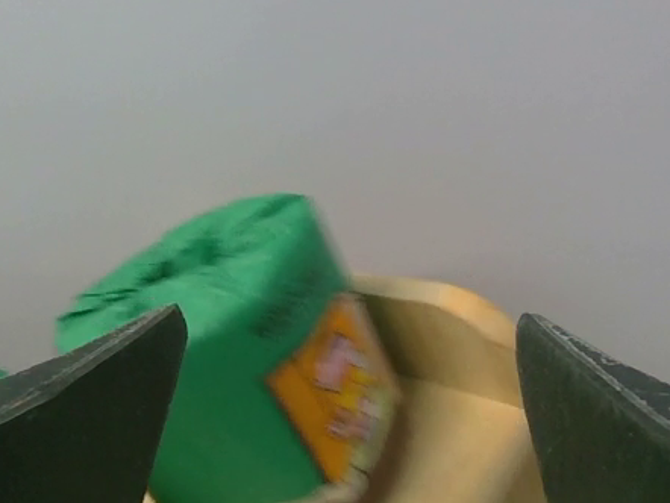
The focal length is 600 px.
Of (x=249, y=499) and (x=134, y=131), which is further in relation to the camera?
(x=134, y=131)

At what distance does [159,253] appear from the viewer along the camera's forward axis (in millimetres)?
251

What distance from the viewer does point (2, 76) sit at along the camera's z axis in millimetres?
331

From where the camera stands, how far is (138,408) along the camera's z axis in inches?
4.93

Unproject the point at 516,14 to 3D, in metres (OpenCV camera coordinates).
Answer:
(0.097, -0.127, 0.312)

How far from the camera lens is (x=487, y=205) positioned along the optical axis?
0.362 m

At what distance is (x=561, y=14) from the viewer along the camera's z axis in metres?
0.310

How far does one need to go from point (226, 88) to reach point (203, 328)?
19.0 cm

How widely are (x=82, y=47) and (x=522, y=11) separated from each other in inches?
9.27

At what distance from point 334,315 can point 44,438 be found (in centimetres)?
13.2

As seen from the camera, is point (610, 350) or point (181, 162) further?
point (610, 350)

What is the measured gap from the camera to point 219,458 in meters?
0.200

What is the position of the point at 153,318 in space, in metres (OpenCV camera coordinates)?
(-0.041, 0.015, 0.137)

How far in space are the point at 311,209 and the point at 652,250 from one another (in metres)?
0.256

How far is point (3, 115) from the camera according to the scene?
1.121ft

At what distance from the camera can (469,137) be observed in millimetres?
343

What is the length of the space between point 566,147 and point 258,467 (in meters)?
0.254

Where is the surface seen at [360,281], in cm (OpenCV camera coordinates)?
(1.2, 1.4, 28.8)

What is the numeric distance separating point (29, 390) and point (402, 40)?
0.276 meters

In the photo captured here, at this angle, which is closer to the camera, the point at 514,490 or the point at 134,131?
the point at 514,490

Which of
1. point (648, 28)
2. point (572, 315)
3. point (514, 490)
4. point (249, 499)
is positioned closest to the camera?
point (249, 499)

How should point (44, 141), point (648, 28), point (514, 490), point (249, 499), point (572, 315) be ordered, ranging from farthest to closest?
point (572, 315), point (44, 141), point (648, 28), point (514, 490), point (249, 499)

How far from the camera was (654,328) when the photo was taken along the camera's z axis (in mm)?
398
